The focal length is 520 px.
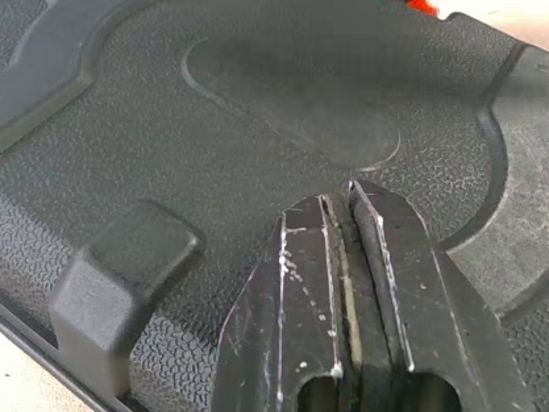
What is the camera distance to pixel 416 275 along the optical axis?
0.069 metres

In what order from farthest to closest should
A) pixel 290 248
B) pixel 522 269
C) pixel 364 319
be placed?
pixel 522 269 → pixel 290 248 → pixel 364 319

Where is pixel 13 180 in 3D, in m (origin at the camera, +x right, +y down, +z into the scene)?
(-0.055, -0.005, 0.110)

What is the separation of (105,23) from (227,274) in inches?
3.26

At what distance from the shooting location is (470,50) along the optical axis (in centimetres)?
14.4

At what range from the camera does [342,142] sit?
0.144 metres

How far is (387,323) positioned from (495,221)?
0.078 metres

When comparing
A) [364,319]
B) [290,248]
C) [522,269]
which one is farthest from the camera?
[522,269]

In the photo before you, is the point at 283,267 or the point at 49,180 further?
the point at 49,180

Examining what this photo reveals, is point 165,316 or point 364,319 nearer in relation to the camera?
point 364,319

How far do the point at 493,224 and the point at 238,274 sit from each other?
0.225 feet

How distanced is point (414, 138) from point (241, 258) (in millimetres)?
60

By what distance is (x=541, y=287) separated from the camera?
0.117 m

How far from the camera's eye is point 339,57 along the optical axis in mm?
141

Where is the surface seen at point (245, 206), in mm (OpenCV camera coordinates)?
(-6, 0, 109)

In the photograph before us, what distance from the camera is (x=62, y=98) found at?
4.78 inches

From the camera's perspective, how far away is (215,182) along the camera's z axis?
112 mm

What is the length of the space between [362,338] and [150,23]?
11.3cm

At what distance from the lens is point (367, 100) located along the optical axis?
13.1 centimetres

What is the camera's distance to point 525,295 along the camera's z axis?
115 millimetres

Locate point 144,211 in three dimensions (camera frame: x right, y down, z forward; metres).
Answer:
(-0.026, 0.001, 0.105)

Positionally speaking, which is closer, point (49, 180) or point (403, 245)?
point (403, 245)
